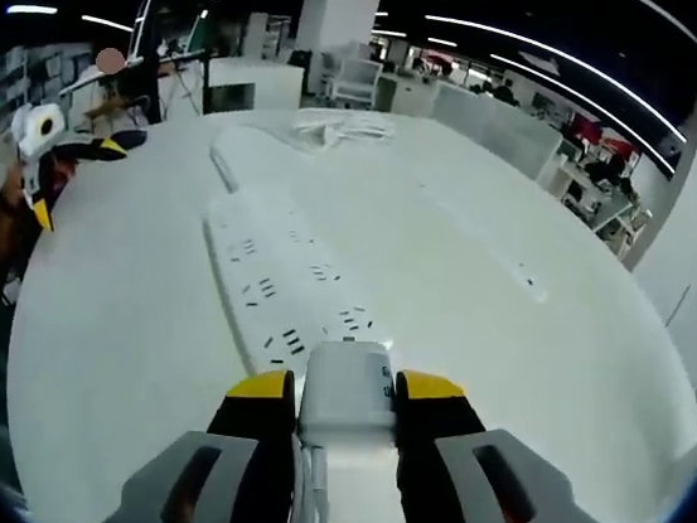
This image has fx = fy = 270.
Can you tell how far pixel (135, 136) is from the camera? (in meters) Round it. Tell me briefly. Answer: The estimated depth of pixel (135, 136) from the camera is 0.36 meters.
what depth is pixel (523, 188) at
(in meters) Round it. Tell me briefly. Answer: The camera is separated from pixel (523, 188) by 0.59 meters.
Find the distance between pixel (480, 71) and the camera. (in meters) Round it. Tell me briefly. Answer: Along the camera's viewing axis, pixel (480, 71) is 3.32 meters out.
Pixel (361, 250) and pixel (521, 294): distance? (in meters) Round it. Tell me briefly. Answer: Between pixel (361, 250) and pixel (521, 294), the distance is 0.20 meters.
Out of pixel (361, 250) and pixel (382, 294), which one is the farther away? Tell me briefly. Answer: Between pixel (361, 250) and pixel (382, 294), the more distant from the lens is pixel (361, 250).
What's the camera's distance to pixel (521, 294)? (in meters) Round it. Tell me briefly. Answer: In camera coordinates, pixel (521, 294) has a depth of 0.27 meters.
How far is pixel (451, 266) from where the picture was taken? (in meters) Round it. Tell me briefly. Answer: Pixel (451, 266) has a depth from the camera of 0.28 meters.
